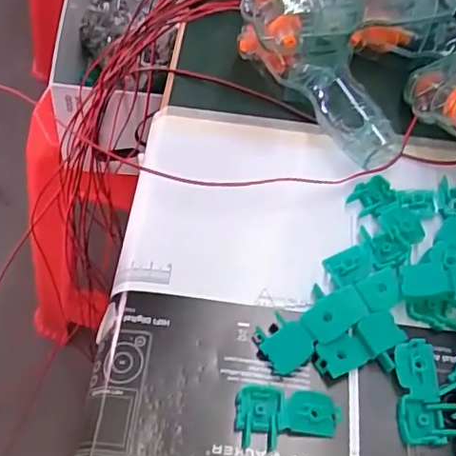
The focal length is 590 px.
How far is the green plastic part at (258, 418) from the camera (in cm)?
25.2
